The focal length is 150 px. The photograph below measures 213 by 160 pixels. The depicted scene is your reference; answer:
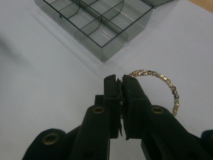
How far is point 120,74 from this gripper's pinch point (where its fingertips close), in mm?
121

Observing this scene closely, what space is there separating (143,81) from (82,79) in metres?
0.095

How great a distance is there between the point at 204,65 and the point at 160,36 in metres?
0.091

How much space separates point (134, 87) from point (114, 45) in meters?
0.145

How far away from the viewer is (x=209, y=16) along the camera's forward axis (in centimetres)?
30.2

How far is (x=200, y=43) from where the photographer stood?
267 millimetres

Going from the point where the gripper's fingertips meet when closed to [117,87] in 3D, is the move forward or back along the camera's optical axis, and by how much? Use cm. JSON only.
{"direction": "back", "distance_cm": 2.1}

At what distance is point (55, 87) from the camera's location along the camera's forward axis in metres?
0.217

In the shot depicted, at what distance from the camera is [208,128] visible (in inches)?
7.85

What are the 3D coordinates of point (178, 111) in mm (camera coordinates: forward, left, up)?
(208, -103, -45)

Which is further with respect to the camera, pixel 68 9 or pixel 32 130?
pixel 68 9

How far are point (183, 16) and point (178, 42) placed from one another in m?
0.075

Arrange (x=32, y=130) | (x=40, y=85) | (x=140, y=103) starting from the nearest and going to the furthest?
(x=140, y=103), (x=32, y=130), (x=40, y=85)

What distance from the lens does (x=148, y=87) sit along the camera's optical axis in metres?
0.223

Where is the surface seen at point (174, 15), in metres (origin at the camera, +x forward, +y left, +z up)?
(0.298, -0.140, 0.132)

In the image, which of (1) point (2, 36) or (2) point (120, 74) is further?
(1) point (2, 36)

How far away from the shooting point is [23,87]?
0.707 feet

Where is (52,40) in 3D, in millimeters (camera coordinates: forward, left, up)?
(257, 96, 71)

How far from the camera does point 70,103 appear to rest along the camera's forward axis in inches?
8.18

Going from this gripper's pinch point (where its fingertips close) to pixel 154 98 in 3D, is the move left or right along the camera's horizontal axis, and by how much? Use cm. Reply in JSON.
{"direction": "right", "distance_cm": 6.3}

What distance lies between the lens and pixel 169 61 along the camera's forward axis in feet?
0.811

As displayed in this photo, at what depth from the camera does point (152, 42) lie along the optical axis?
0.264m

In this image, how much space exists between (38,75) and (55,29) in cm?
9.7

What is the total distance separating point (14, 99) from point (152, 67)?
0.217m

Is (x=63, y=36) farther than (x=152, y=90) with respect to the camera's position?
Yes

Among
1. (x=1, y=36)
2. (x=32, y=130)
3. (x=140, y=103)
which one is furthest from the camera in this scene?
(x=1, y=36)

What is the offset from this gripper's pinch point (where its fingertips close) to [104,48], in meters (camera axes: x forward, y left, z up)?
(0.091, 0.010, 0.051)
